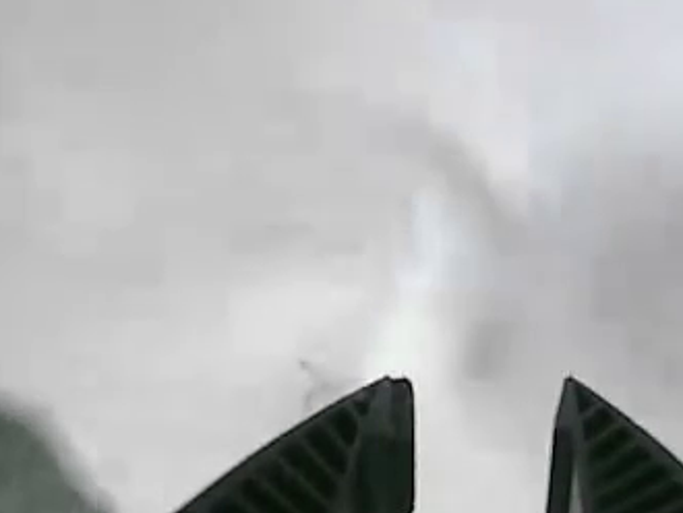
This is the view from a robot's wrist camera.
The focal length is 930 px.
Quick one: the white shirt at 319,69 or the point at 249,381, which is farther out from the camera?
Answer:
the point at 249,381
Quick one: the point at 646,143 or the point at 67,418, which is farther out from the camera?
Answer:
the point at 67,418
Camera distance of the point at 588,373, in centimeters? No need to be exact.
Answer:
roughly 16 centimetres
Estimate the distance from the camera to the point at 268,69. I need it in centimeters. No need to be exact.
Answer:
roughly 15 centimetres
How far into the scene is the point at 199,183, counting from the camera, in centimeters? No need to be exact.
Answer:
roughly 16 centimetres
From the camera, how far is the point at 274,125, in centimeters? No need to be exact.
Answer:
roughly 15 centimetres
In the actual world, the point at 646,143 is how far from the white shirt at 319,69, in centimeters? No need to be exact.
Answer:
roughly 5 centimetres
